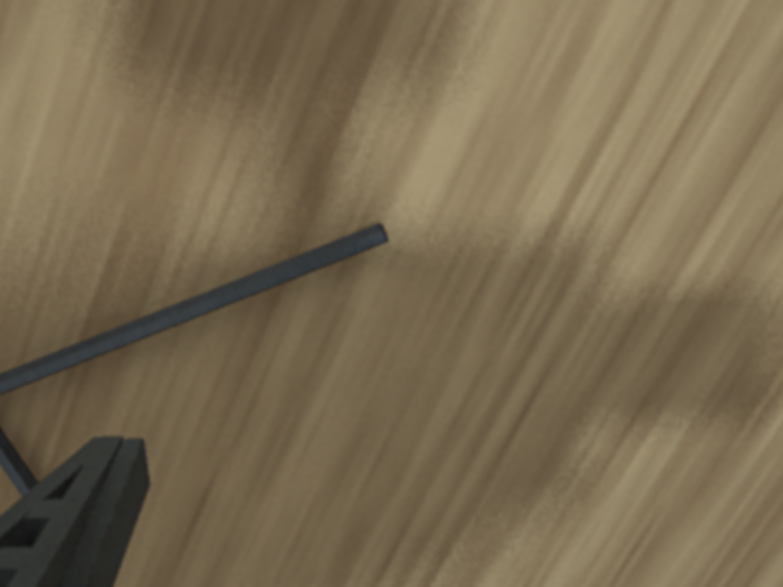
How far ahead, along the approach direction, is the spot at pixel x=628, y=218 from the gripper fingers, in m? Around 0.043m forward.
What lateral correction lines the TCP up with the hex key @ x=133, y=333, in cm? Just about 5.0cm to the left.
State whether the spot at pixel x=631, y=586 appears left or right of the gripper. Going by the photo, right.
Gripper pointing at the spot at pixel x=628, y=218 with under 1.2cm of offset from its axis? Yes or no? No.
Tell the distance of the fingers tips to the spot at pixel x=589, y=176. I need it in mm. Around 51mm to the spot at pixel x=589, y=176.
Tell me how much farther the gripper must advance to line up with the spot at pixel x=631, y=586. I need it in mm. Around 40mm to go.
